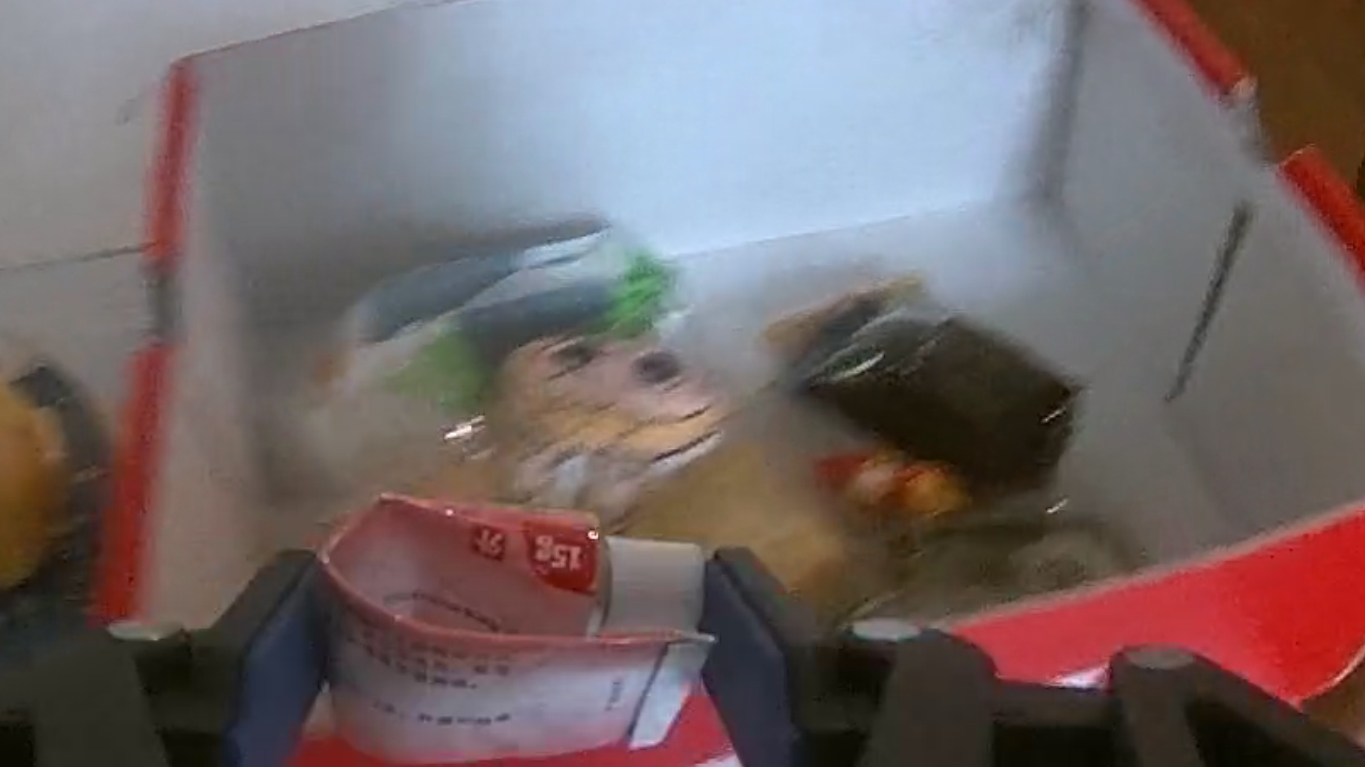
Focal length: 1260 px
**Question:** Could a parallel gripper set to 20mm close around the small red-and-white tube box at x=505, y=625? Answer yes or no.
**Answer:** no

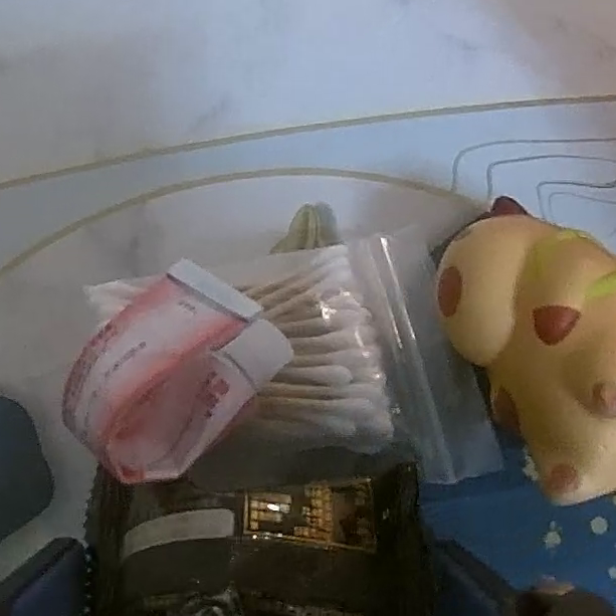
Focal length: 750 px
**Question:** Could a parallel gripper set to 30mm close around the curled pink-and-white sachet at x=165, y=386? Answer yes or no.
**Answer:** no

